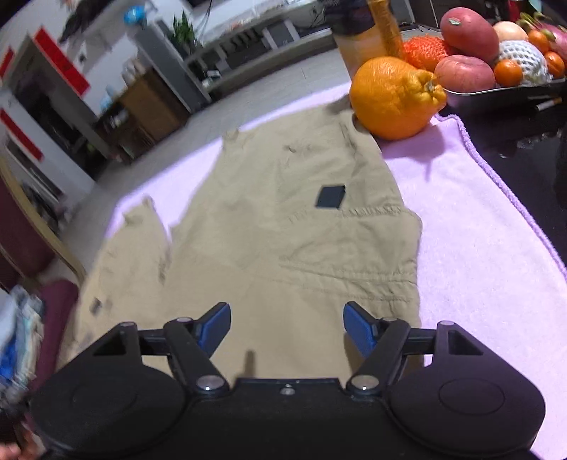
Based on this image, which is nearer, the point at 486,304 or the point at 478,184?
the point at 486,304

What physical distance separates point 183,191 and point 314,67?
161.9cm

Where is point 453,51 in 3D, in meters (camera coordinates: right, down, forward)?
(0.224, -0.262, 0.231)

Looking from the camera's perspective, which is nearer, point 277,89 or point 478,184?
point 478,184

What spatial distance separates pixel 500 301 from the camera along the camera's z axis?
0.143 metres

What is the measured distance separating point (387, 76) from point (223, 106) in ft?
6.341

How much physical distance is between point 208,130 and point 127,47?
4.266 ft

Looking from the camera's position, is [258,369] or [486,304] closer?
[486,304]

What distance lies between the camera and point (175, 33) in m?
1.472

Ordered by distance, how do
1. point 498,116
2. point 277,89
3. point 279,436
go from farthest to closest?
point 277,89 → point 498,116 → point 279,436

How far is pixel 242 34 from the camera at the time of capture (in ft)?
5.271

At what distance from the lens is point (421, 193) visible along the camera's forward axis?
221 millimetres

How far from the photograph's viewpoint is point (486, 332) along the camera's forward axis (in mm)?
138

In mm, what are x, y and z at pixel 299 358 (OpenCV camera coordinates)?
(8, 82, 177)

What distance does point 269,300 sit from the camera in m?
0.216

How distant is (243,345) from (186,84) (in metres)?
2.300

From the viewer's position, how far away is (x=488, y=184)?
19.1cm

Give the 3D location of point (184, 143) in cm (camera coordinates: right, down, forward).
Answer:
(-76.9, -75.1, 174.0)

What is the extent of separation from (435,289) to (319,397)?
15.9 centimetres

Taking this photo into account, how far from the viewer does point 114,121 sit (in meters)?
1.812

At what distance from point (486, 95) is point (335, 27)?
0.202m

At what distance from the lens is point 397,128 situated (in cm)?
23.9

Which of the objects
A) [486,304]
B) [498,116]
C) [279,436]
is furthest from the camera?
[498,116]
